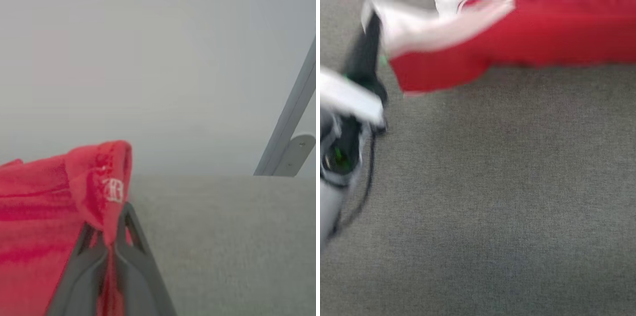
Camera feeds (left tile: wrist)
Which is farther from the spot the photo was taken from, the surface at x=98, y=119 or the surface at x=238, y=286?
The surface at x=98, y=119, I'd say.
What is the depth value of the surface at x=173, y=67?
It's about 38.3 centimetres away.
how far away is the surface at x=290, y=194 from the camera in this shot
Approximately 32.4 centimetres.
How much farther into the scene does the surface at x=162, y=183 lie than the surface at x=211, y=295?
The surface at x=162, y=183 sits 8.5 centimetres further back.
